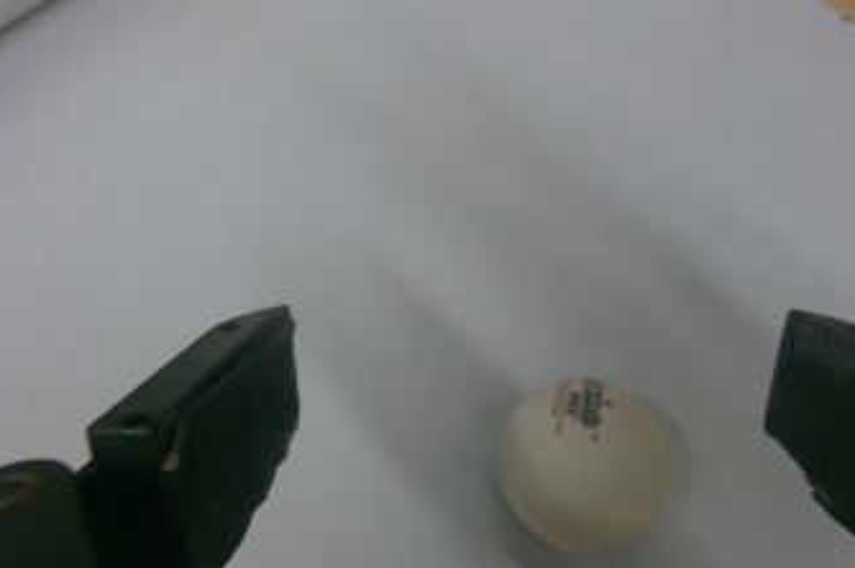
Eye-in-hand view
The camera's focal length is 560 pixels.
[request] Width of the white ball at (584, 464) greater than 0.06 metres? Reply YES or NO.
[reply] NO
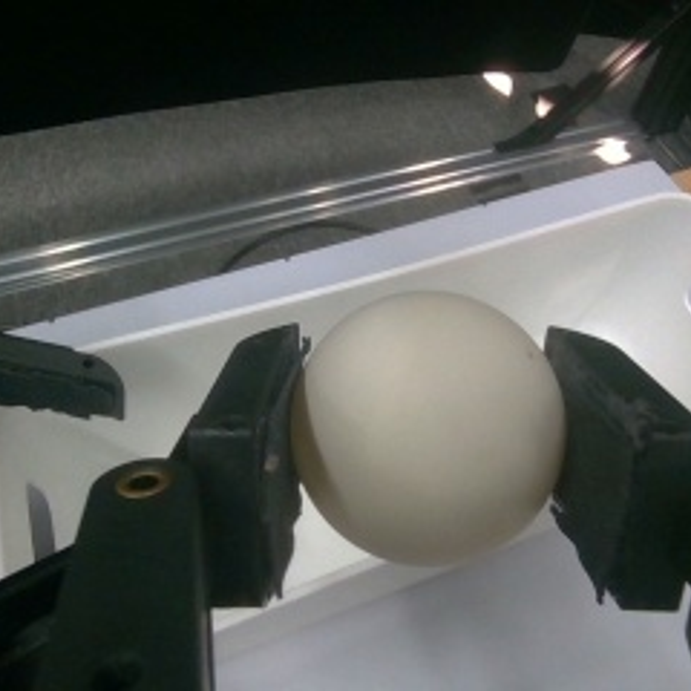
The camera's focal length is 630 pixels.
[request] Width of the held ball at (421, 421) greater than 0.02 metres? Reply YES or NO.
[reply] YES
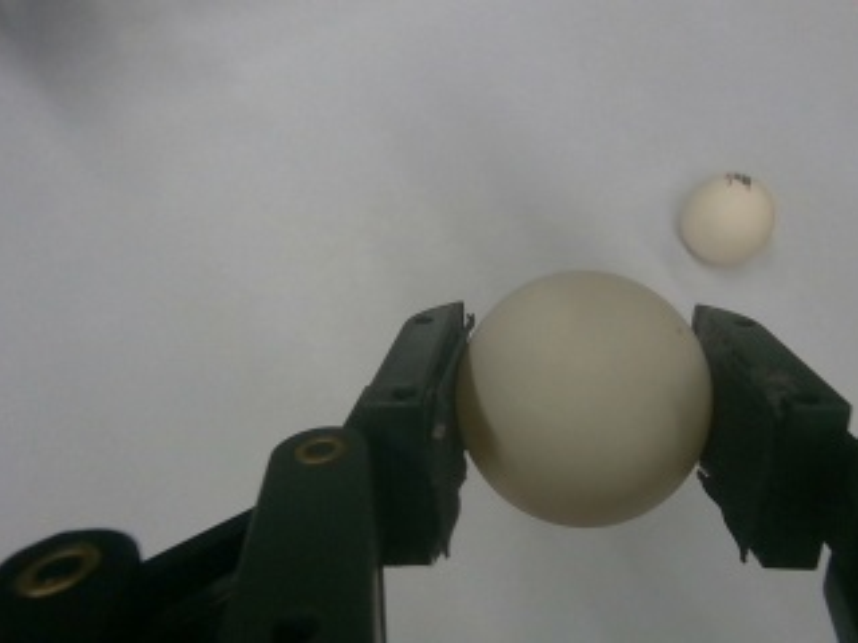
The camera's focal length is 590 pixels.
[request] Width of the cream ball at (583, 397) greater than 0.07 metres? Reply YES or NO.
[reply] NO
